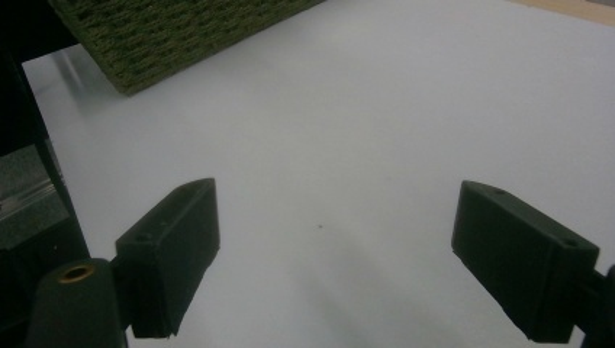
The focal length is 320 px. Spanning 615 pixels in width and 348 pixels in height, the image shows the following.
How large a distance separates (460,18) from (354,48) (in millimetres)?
134

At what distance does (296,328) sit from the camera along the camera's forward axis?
0.561ft

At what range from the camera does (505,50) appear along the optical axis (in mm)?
311

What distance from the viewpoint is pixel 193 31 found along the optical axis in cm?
34.4

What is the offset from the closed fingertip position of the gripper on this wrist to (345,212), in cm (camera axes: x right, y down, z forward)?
(1.8, 2.0, 10.2)

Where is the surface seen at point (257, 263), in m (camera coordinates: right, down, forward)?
(-0.031, 0.056, 0.198)

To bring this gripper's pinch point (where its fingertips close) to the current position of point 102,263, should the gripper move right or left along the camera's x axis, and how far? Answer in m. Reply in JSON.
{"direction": "left", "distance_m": 0.051}

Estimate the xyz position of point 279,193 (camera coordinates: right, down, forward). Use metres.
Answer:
(-0.020, 0.014, 0.231)

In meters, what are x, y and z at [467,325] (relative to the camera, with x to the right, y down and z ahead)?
(0.083, 0.078, 0.161)

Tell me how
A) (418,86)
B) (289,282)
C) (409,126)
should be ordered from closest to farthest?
(289,282), (409,126), (418,86)

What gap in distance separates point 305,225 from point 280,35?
0.882 ft

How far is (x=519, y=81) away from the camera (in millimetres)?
278

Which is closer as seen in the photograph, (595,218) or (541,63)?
(595,218)

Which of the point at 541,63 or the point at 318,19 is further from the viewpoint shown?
the point at 318,19

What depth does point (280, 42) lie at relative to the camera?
37.4 cm

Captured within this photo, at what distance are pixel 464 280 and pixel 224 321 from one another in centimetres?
13.7

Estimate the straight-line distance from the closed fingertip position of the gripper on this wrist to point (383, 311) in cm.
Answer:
9.6

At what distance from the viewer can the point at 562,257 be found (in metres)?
0.065

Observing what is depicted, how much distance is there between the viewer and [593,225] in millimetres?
186

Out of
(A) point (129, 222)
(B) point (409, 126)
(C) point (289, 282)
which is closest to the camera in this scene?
(C) point (289, 282)

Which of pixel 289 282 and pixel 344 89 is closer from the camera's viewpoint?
pixel 289 282

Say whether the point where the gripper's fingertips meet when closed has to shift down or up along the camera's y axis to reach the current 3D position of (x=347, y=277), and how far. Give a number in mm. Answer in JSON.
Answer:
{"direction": "down", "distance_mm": 54}

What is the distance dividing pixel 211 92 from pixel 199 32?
3.12 inches

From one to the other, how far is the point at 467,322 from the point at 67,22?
40.1 centimetres

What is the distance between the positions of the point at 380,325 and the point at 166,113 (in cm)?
26.9

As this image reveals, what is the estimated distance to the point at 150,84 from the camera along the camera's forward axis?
13.58 inches

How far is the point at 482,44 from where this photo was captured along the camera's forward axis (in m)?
0.323
